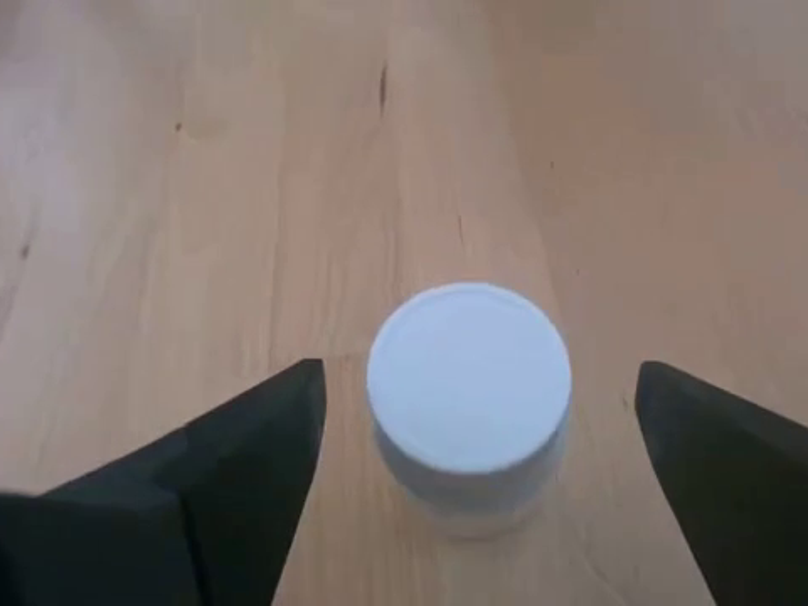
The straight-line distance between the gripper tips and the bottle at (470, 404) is 1.8 cm.
